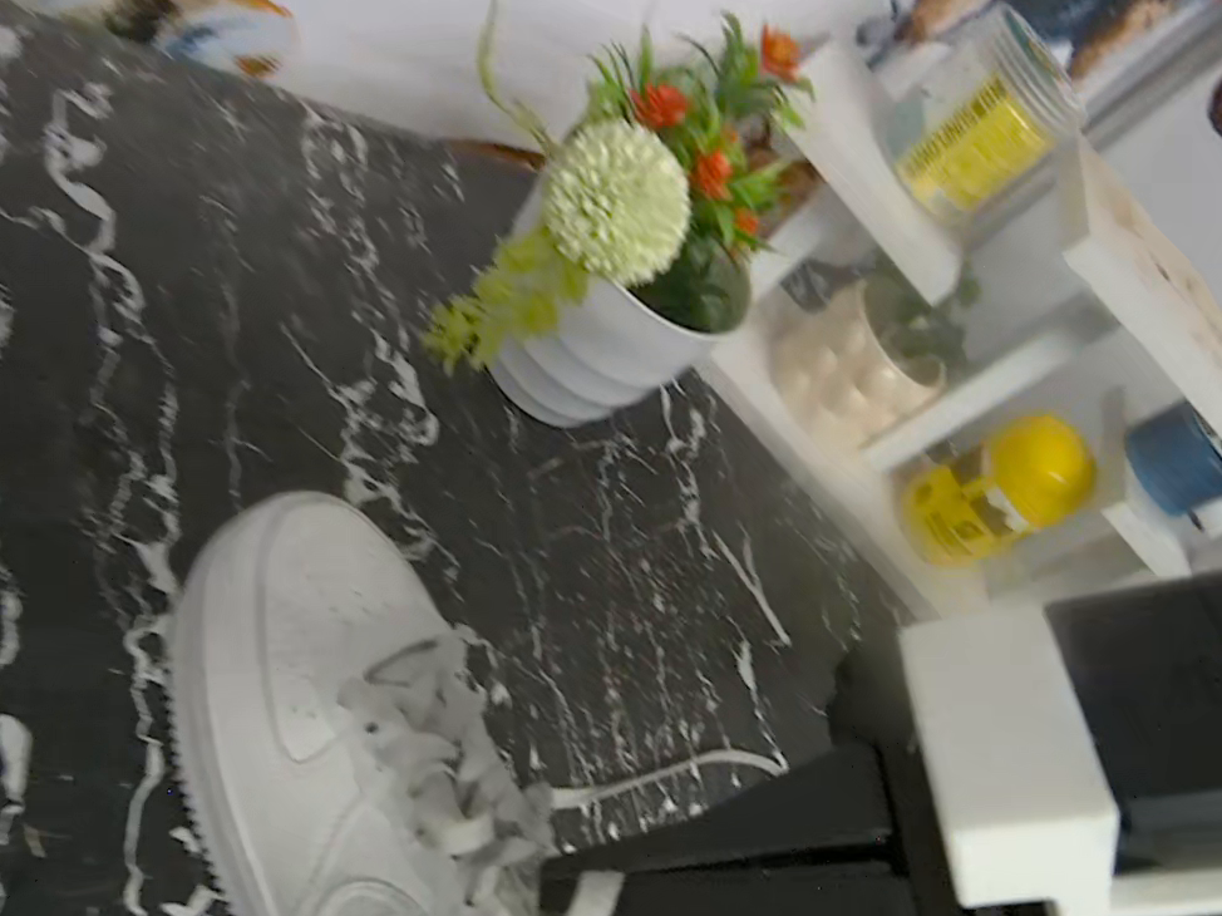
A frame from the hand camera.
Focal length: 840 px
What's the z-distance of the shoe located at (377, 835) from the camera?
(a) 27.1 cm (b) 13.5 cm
(a)
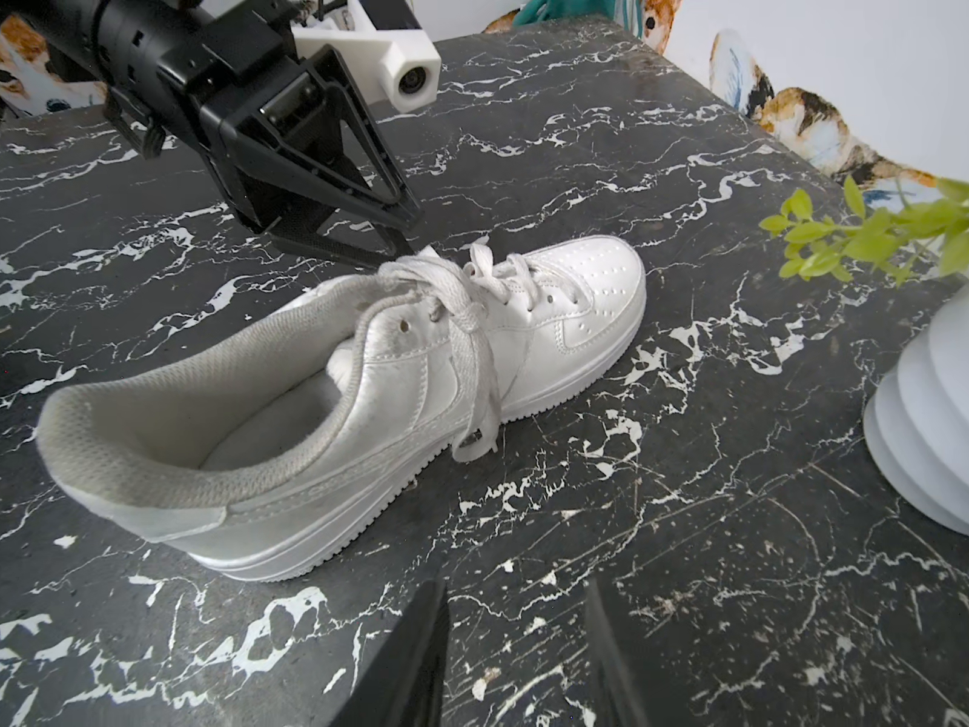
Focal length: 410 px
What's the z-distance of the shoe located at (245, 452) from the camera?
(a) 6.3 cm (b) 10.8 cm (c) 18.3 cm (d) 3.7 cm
(c)
